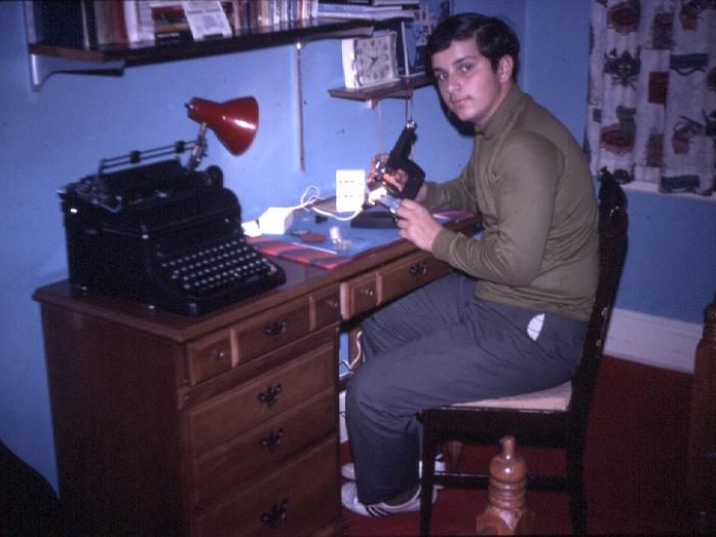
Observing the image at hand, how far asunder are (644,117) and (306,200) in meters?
1.59

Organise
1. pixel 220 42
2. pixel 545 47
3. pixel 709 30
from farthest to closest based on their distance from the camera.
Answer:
pixel 545 47, pixel 709 30, pixel 220 42

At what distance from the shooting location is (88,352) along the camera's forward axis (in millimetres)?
2084

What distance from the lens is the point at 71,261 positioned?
2.11m

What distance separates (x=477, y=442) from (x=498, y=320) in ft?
2.48

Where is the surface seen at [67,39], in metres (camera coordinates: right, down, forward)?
(-0.71, -0.56, 2.00)

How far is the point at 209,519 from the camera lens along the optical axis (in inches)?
80.6

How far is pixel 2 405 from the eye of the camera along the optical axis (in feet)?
7.20

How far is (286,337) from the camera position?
2.14 m

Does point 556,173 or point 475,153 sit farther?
point 475,153

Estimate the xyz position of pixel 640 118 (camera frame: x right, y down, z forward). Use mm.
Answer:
(1229, -653, 3570)

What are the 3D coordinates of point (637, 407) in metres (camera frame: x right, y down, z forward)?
(1.17, 0.58, 3.43)

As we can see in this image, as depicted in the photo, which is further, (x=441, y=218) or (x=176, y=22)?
(x=441, y=218)

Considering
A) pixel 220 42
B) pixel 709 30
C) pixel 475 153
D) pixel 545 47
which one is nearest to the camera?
pixel 220 42

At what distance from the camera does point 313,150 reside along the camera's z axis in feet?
9.83

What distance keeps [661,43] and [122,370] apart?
2.61 meters

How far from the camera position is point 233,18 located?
2.42 metres

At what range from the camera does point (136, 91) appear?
2338mm

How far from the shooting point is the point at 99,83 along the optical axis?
7.31 ft

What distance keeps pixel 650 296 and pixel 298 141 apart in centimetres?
192

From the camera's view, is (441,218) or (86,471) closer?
(86,471)

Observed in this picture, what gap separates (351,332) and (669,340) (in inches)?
61.7

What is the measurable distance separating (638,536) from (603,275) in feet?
3.09
